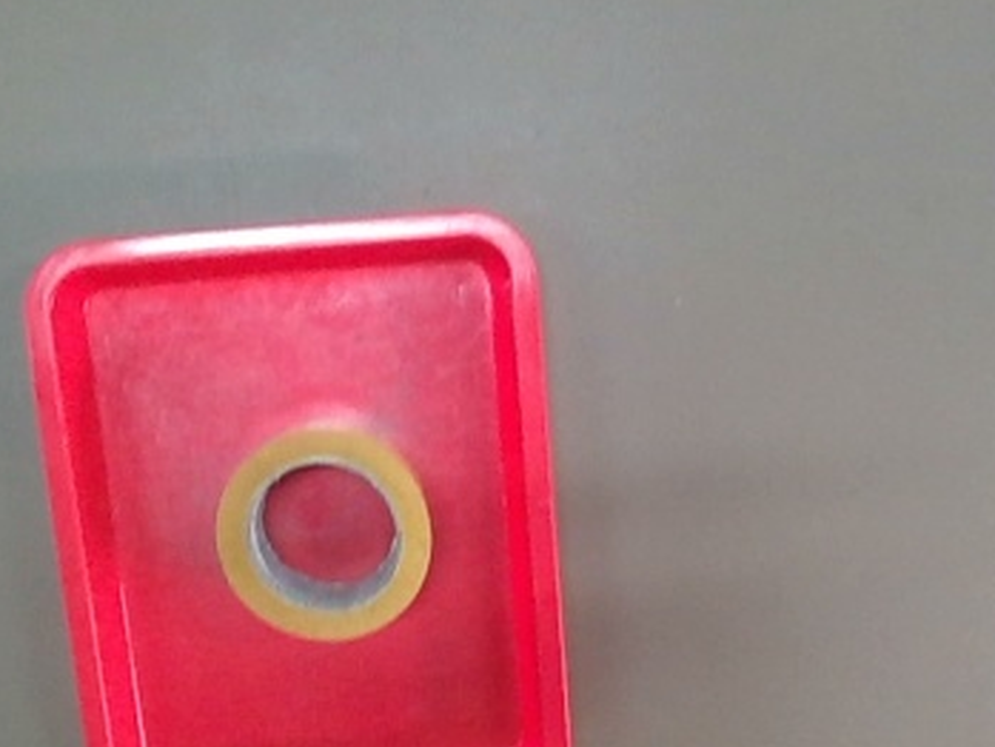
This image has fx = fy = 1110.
Return the name of the smaller real object: the tape located at [312, 608] or the red tray located at [292, 417].
tape
Determine whether the red tray located at [292, 417] is down or up from the tape located at [312, 608] in the image.
up
Which way, right or left, should the tape located at [312, 608] be shifted to be centred horizontally in the image?
right
Picture the camera frozen in place: which way must the red tray located at [292, 417] move to reach the horizontal centre of the image?
right
